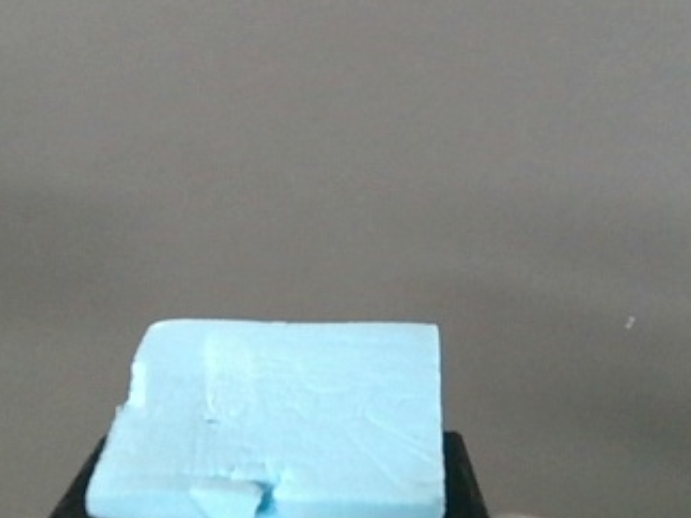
Q: Depth to the blue block near 270,478, please.
[A] 6.2 centimeters
[B] 12.5 centimeters
A: B
Q: Which of these is closer to the viewer: the point at 608,461 or the point at 105,80?
[A] the point at 105,80
[B] the point at 608,461
A: A
Q: How far from the camera would you say the point at 161,217 is?
[A] 6.8 centimeters
[B] 42.9 centimeters
[C] 23.2 centimeters
[D] 12.5 centimeters
A: B
Q: Estimate depth: the point at 285,206.
[A] 42.5 centimeters
[B] 90.9 centimeters
A: A
